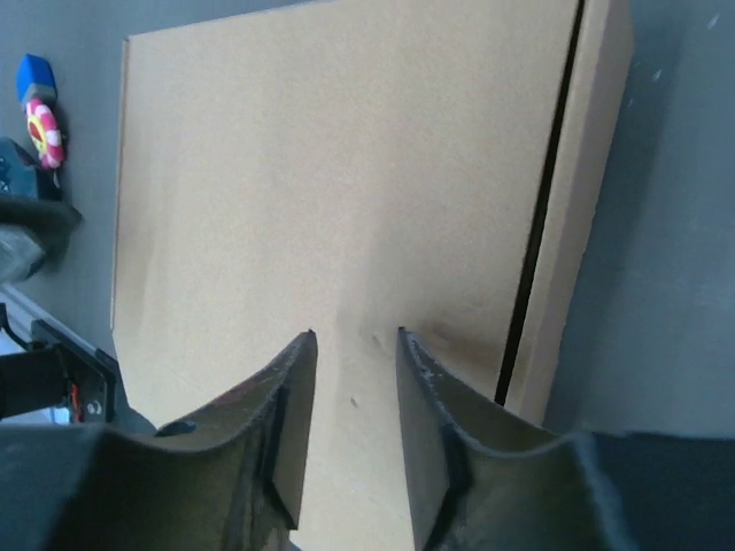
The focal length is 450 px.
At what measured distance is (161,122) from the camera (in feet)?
0.776

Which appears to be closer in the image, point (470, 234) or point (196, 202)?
point (470, 234)

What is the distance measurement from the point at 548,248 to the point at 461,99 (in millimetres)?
52

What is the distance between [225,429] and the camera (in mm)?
74

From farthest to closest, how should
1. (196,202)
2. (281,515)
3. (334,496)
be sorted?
1. (196,202)
2. (334,496)
3. (281,515)

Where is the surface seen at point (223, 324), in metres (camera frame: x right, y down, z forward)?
(-0.069, 0.021, 0.215)

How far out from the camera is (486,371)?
13.7 centimetres

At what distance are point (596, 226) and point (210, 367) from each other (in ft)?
0.609

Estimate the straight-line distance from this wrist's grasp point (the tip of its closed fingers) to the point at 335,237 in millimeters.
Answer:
42

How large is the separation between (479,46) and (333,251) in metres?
0.083

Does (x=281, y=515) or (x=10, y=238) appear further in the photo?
(x=10, y=238)

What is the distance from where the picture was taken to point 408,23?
0.144 metres

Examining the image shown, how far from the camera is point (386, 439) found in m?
0.162

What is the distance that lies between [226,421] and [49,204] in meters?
0.258

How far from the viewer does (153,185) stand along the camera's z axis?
0.807 ft

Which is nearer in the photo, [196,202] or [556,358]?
[556,358]

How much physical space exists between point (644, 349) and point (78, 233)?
0.503 metres

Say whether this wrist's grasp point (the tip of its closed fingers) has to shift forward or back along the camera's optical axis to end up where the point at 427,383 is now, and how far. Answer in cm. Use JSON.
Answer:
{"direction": "back", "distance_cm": 4.8}

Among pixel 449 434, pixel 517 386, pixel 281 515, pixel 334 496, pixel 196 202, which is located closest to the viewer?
pixel 449 434

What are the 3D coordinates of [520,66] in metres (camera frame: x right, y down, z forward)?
(0.042, -0.059, 0.123)

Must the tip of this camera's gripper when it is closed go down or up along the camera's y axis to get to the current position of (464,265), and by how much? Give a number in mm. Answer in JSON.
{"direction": "up", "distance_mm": 24}

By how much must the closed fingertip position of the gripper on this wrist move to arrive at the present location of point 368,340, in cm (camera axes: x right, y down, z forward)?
(0.4, 0.2, 1.4)

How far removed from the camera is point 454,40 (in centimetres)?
13.5

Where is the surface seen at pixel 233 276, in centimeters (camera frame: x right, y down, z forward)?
(-6.2, -0.2, 20.7)

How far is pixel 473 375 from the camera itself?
14.0 cm

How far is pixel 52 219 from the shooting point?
267mm

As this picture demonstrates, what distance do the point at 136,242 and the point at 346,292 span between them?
6.38 inches
